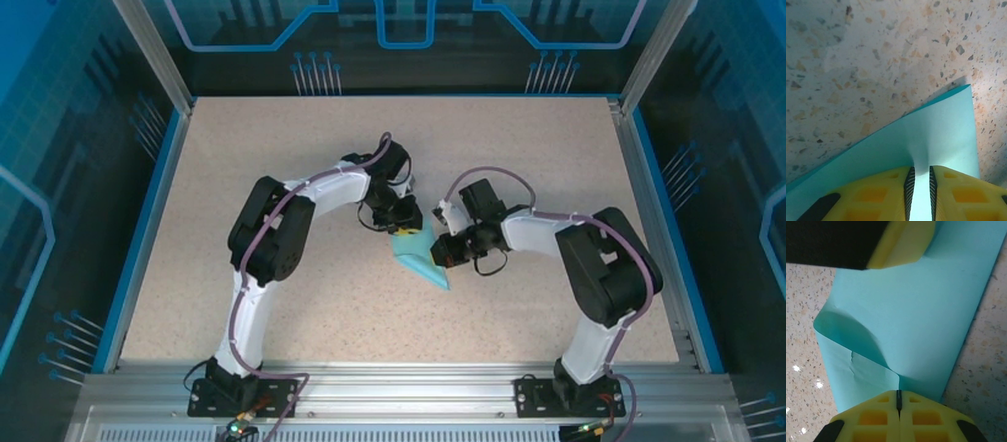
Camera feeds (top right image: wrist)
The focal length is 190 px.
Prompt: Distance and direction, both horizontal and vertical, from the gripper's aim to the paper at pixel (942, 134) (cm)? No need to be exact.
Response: right 1cm, up 2cm

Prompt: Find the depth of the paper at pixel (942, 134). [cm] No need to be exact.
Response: 9cm

